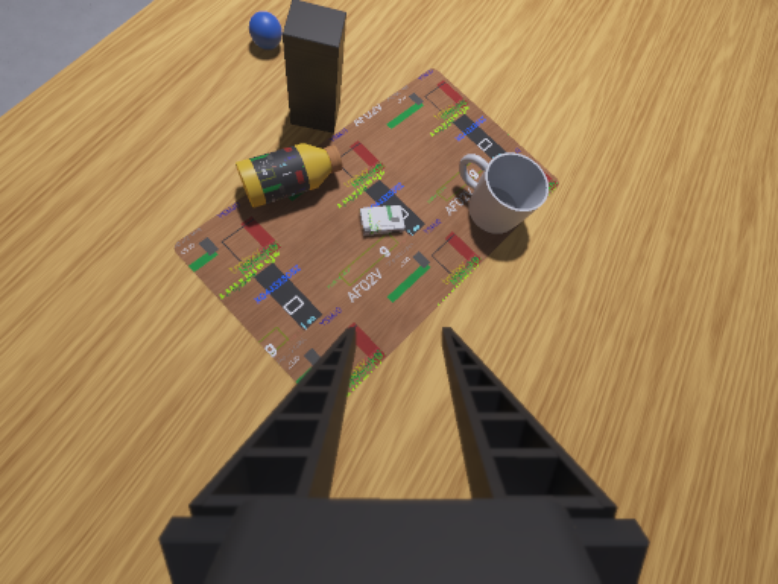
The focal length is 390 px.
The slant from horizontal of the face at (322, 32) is 0°.
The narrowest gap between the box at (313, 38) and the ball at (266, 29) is 6.8 centimeters.
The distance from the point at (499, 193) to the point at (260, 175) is 30.2 centimeters.
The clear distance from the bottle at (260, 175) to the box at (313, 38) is 4.3 centimeters.
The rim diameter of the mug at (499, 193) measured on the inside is 7.3 centimeters.
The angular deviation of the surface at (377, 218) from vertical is 90°.
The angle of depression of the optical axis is 70°.
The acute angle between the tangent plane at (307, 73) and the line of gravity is 0°.
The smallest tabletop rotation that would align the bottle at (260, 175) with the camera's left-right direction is 26°.
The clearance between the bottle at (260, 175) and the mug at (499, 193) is 14.5 centimeters.
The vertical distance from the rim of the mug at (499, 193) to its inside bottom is 6.2 centimeters.
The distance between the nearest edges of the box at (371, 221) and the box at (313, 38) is 11.8 centimeters.
